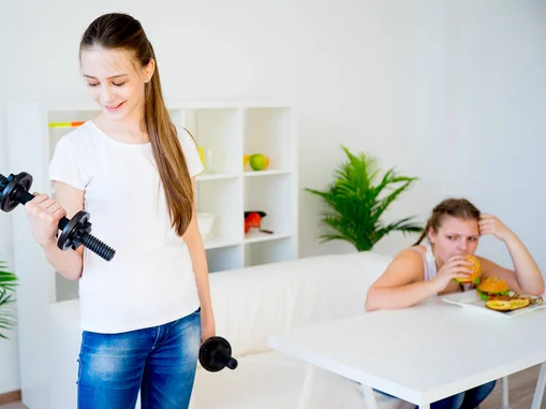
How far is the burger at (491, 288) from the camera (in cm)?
288.3
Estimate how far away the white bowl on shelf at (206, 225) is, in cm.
403.9
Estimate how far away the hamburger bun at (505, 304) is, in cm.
277.5
